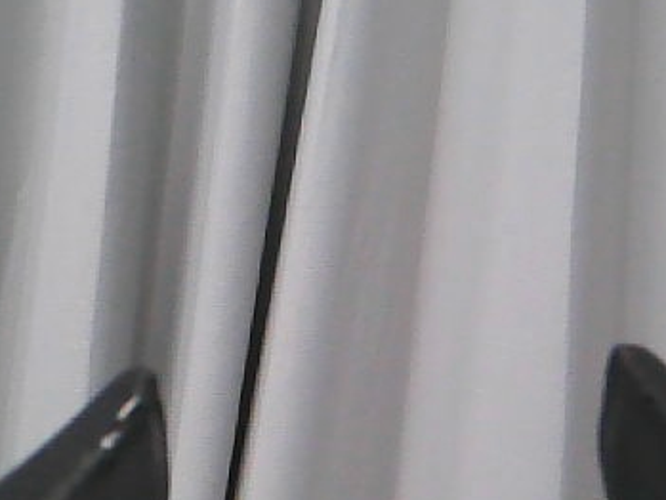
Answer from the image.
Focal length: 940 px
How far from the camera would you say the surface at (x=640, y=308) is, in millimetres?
Roughly 689 mm.
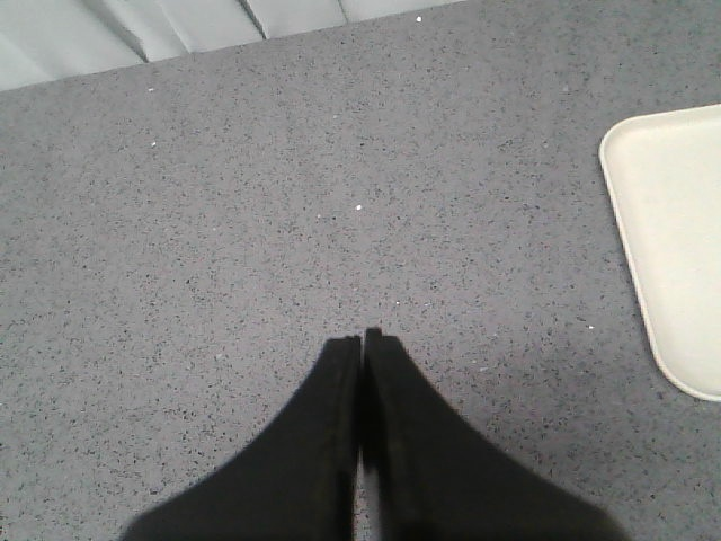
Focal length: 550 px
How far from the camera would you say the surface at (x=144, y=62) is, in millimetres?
Roughly 625 mm.
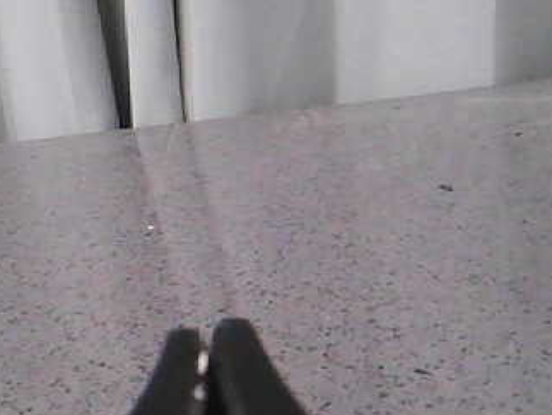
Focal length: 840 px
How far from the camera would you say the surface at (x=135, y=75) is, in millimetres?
Roughly 639 mm.
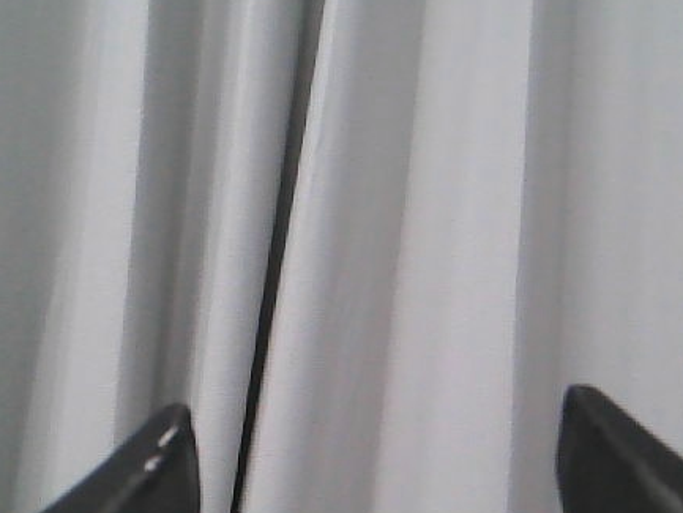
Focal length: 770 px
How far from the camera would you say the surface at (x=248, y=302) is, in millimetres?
Roughly 648 mm.
